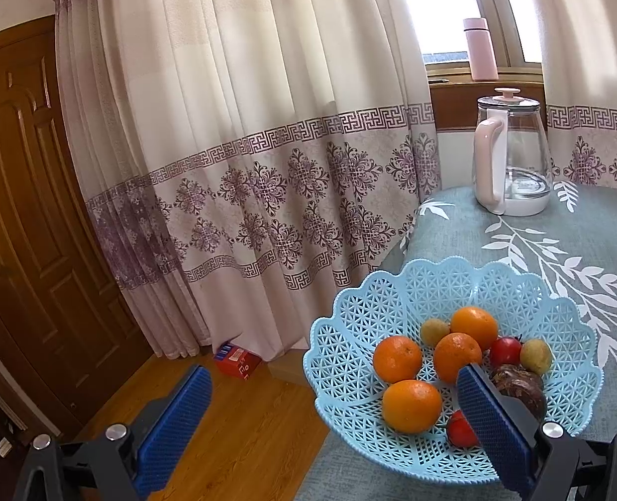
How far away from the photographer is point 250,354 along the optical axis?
1.27m

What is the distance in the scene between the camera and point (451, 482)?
0.10 meters

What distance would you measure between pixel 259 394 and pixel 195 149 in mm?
953

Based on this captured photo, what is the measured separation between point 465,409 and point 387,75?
0.66 metres

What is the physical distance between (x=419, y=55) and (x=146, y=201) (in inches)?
43.99

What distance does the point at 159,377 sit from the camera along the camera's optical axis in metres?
1.36

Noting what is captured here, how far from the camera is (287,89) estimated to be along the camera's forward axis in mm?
656

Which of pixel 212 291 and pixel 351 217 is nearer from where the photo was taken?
pixel 351 217

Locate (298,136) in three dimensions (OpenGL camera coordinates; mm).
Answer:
(-26, 276, -706)

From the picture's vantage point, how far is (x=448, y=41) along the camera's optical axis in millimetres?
638

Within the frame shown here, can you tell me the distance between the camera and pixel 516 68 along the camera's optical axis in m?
0.55

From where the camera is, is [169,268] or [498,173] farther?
[169,268]

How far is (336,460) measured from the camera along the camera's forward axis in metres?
0.18

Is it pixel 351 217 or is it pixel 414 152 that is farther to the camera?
pixel 351 217

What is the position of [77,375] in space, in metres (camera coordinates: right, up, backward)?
(-1.216, -0.595, -1.150)

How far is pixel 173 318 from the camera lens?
4.274ft

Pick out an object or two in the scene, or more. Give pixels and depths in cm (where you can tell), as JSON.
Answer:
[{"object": "light blue lattice basket", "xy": [350, 334], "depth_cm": 24.7}, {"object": "red box", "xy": [238, 360], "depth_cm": 122.5}, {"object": "glass kettle", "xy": [509, 165]}]

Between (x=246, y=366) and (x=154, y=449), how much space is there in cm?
127.2
